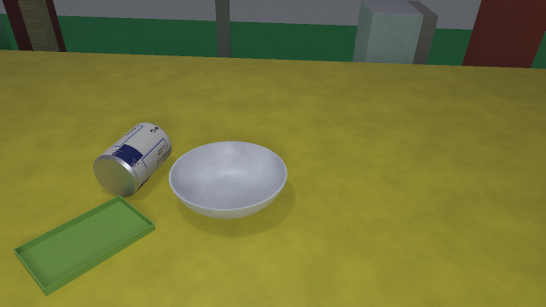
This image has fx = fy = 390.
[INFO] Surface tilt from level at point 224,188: 0°
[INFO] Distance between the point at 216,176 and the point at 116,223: 16.3 cm
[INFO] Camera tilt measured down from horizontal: 33°
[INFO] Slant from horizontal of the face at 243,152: 62°
